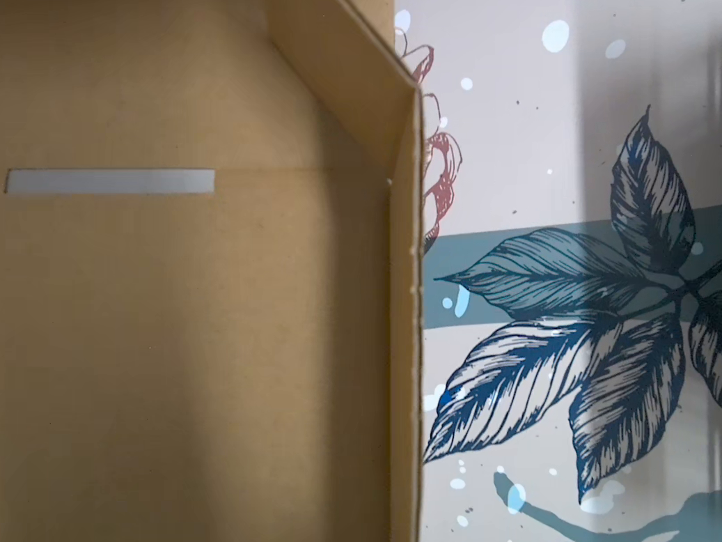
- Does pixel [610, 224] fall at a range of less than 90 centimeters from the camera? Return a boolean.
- true
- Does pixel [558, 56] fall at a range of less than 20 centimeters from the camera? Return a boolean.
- false
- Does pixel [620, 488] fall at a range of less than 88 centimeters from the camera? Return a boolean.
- true
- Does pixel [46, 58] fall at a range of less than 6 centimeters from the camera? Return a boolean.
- false
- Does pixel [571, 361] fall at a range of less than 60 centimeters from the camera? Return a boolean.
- true
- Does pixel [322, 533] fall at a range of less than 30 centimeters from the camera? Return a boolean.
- true
